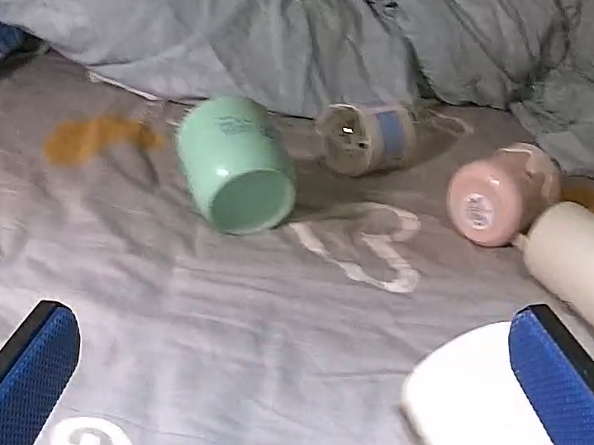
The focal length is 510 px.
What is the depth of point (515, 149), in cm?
46.6
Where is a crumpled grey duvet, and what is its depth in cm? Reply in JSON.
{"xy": [294, 11], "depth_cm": 66.0}
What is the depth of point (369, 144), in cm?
52.4
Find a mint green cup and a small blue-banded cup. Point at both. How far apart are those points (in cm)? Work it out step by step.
Mint green cup: at (235, 163), depth ≈ 38.1 cm
Small blue-banded cup: at (372, 136), depth ≈ 52.6 cm
Gap in the image plane ≈ 12.9 cm
Depth gap = 52.6 - 38.1 = 14.5 cm
Straight-line distance = sqrt(gap in the image plane^2 + depth gap^2) = sqrt(12.9^2 + 14.5^2) = 19.4 cm
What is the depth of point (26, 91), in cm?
59.7
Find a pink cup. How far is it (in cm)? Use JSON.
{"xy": [491, 192], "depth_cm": 42.7}
